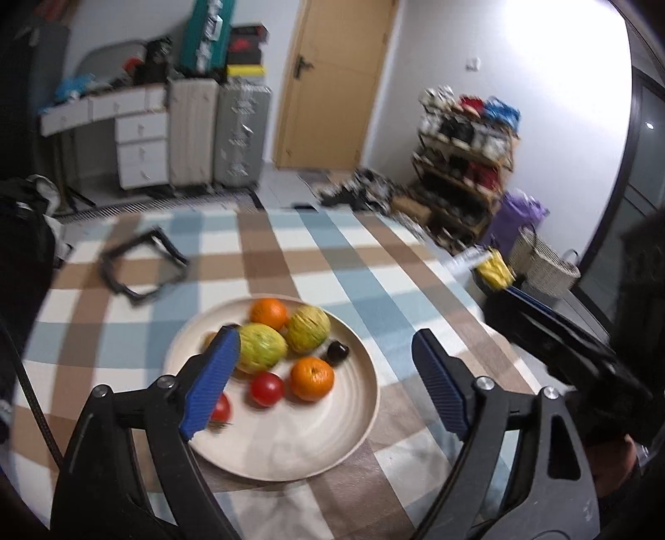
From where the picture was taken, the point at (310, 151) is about 227 cm away.
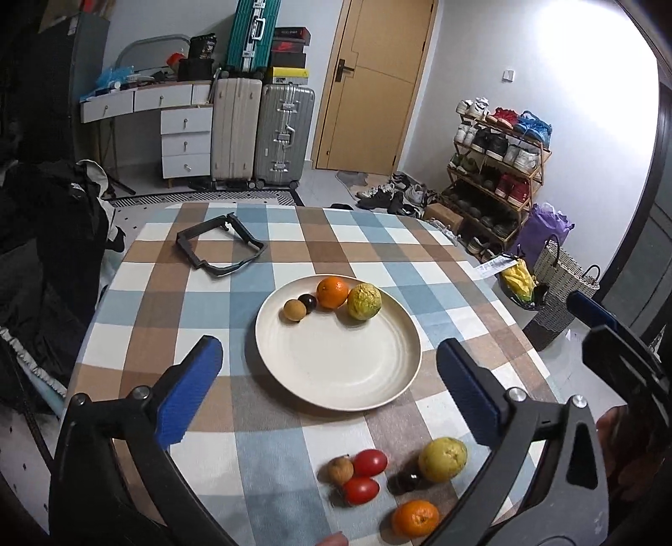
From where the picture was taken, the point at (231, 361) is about 26 cm away.
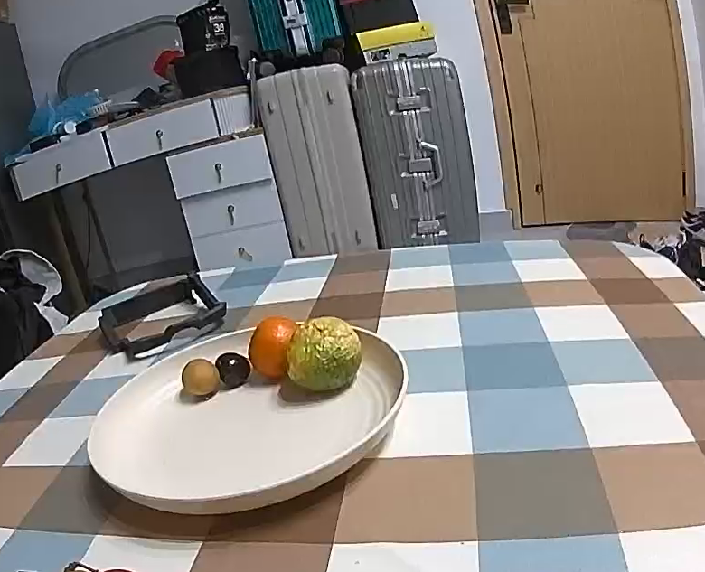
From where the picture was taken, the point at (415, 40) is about 181 cm away.
